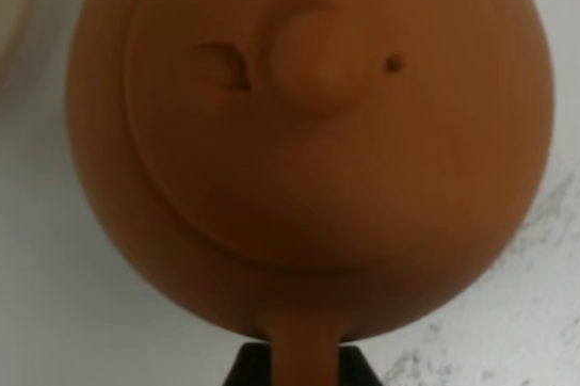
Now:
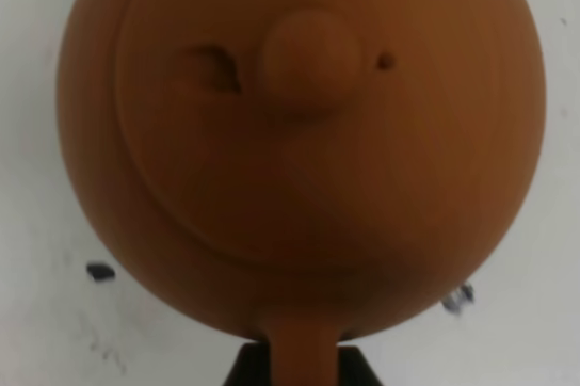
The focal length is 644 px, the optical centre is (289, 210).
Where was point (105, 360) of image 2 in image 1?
out of view
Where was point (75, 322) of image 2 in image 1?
out of view
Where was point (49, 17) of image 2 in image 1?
out of view
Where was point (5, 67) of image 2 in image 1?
out of view
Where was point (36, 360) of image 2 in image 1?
out of view
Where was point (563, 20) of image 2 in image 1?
out of view
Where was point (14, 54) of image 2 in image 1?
out of view
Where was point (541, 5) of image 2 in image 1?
out of view
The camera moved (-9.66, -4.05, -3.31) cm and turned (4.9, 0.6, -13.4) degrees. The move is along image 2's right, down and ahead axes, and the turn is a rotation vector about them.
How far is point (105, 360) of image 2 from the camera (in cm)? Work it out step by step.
In image 1: out of view, so can't triangulate
Depth ≈ 21.0 cm
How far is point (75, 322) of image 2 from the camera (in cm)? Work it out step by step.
In image 1: out of view, so can't triangulate
Depth ≈ 21.0 cm
